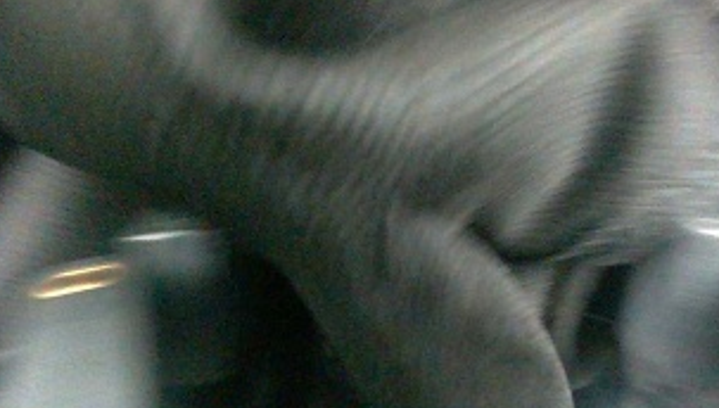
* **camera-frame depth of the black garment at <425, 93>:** 7.0cm
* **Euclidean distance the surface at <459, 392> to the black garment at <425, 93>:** 4.3cm
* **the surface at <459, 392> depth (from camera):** 7.4cm
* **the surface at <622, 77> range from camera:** 7.6cm
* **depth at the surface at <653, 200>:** 7.9cm
